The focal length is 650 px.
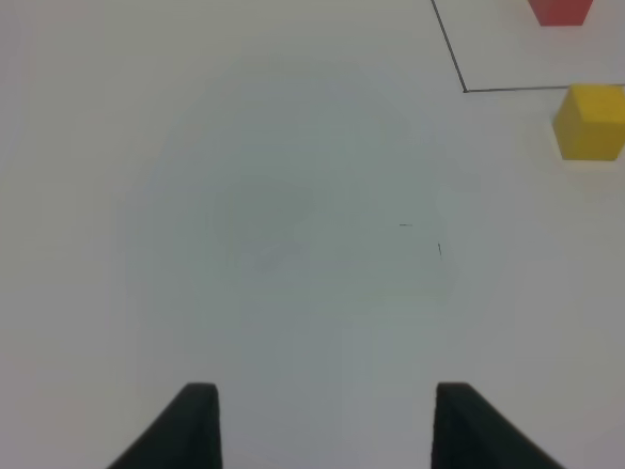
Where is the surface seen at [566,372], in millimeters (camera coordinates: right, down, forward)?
(120, 65, 309)

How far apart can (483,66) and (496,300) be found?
0.682 ft

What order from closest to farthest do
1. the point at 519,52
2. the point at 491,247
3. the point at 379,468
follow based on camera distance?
the point at 379,468
the point at 491,247
the point at 519,52

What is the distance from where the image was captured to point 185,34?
489 millimetres

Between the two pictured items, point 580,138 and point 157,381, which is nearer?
point 157,381

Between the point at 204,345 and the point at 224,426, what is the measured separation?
0.043 meters

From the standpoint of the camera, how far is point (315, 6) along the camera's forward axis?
0.520 metres

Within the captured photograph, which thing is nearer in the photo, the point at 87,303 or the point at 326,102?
the point at 87,303

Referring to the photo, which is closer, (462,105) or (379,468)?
(379,468)

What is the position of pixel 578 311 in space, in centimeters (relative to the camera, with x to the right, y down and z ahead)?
(13.5, 3.9, 33.2)

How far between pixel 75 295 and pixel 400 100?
24.4 centimetres

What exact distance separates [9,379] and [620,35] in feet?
1.565

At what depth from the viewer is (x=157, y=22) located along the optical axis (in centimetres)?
49.9

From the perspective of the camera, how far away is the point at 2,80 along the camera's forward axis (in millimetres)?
447

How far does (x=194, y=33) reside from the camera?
49.1 cm

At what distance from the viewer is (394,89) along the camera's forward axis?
451 mm

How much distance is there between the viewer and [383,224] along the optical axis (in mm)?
367

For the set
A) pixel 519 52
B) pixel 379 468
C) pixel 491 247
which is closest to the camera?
pixel 379 468

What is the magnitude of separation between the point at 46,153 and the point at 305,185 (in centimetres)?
16.0

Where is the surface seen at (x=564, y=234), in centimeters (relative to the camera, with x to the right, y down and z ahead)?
(14.1, 0.0, 36.6)

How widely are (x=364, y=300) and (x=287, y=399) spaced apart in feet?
0.220

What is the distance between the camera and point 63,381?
0.299 metres

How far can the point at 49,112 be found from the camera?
16.76 inches
